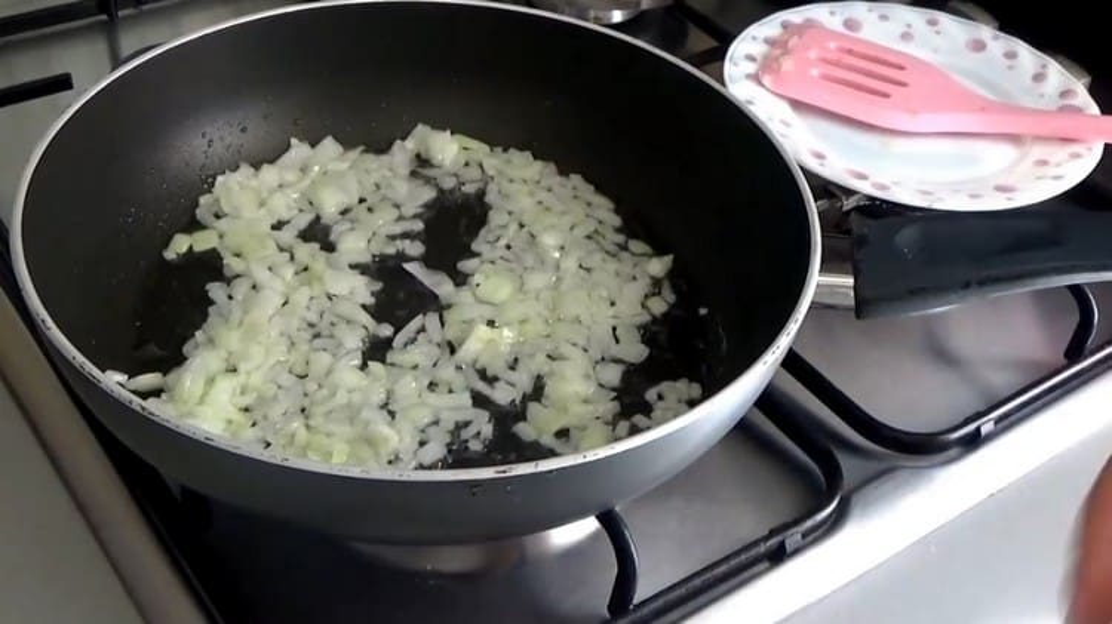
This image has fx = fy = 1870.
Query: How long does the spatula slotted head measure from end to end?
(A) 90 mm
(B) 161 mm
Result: A
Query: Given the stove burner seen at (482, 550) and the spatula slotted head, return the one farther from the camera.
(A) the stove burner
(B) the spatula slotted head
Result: B
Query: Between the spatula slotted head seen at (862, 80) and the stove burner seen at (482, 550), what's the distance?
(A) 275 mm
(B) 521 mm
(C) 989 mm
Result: A
